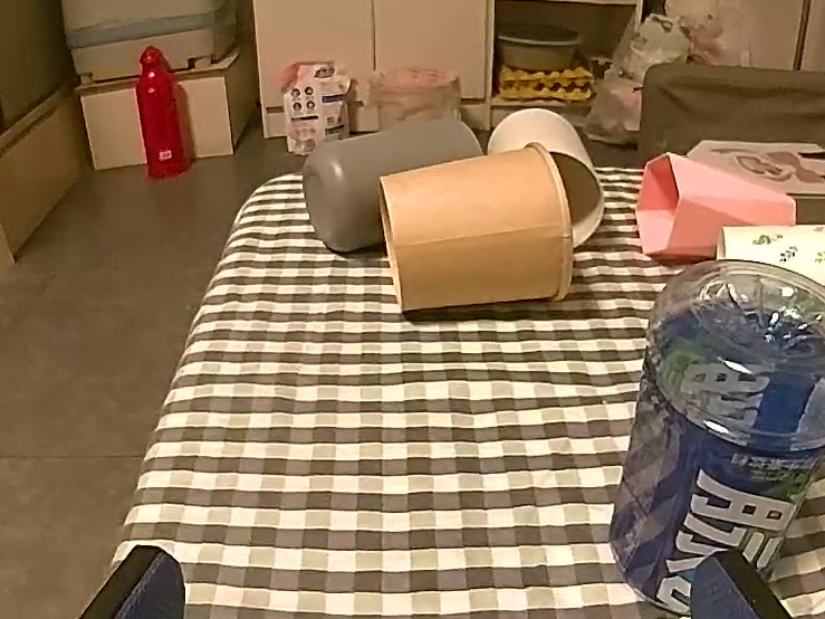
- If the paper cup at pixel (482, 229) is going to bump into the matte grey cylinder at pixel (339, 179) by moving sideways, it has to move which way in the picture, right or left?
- left
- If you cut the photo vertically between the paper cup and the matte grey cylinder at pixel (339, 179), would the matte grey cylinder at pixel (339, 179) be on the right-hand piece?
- no
